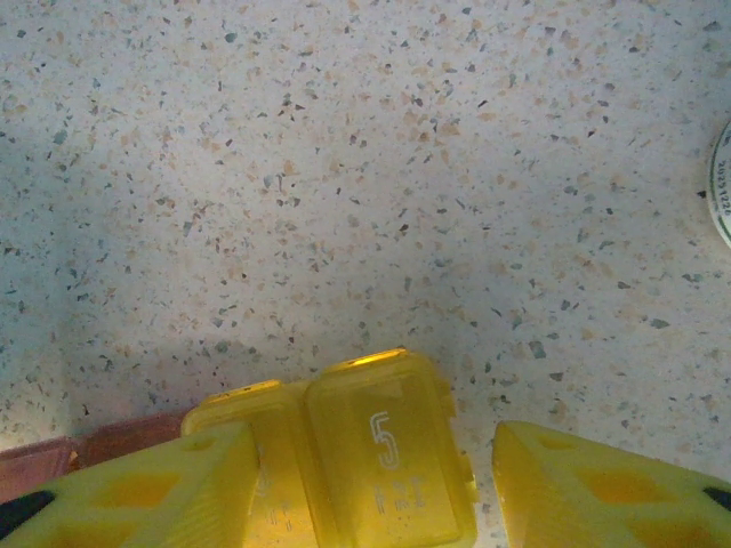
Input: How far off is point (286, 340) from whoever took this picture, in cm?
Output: I'd say 12.1 centimeters.
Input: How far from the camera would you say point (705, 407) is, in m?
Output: It's 0.101 meters away.
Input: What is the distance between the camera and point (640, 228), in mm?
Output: Approximately 106 millimeters.
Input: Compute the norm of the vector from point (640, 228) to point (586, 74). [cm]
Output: Around 4.1 centimeters.
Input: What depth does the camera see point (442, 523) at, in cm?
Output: 8.8 centimeters, roughly.
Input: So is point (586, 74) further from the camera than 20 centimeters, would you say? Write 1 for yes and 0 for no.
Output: 0
